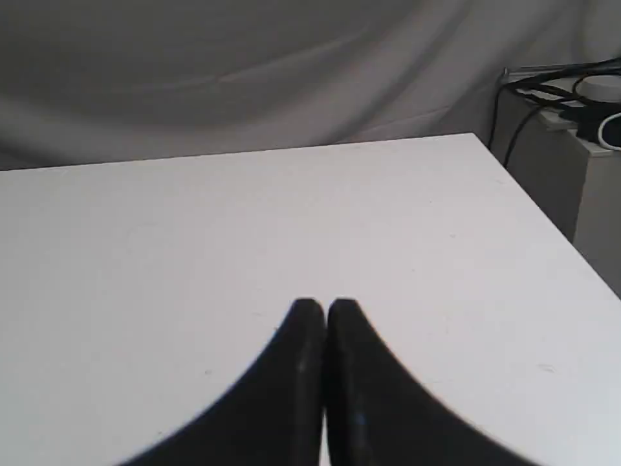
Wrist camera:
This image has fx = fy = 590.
Prompt: camera to pixel (420, 324) distance pls
Tell me briefly.
Response: Depth: 42.0 cm.

Prompt: Tell me the distance from the viewpoint to pixel (251, 338). Tell me briefly.
Response: 41.8 cm or so.

Prompt: How much distance separates the camera from pixel (425, 23)? Tell me briefly.
Response: It's roughly 109.7 cm from the lens.

Prompt: Is pixel (105, 274) out past 30 cm from the camera? Yes or no?
Response: yes

Prompt: Which one's nearer, pixel (388, 374) or pixel (113, 441)? Tell me briefly.
Response: Pixel (388, 374), I think.

